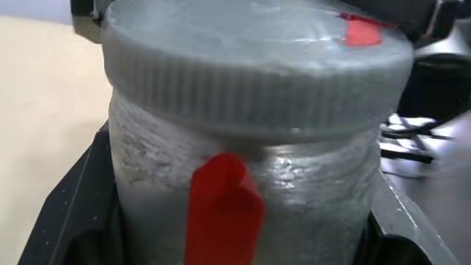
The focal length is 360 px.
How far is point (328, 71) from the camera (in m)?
0.056
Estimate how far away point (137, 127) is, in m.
0.058
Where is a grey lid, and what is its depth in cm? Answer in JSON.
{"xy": [270, 71], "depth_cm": 5.5}
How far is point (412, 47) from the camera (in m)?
0.061
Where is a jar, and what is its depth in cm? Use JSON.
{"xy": [243, 68], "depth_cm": 5.5}
